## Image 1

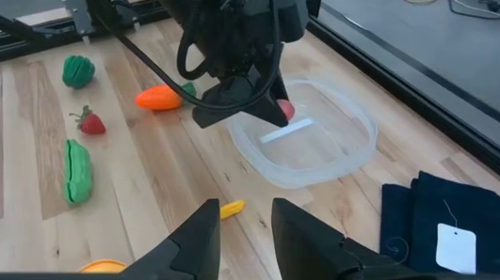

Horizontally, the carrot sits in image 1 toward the left.
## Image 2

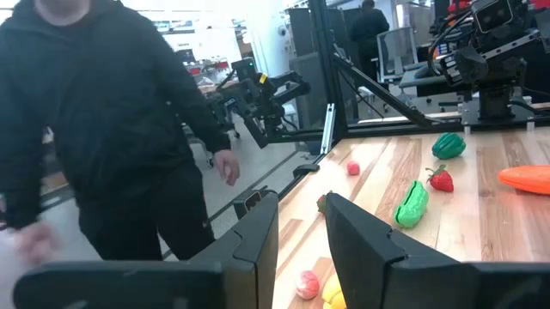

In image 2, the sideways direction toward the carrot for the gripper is right.
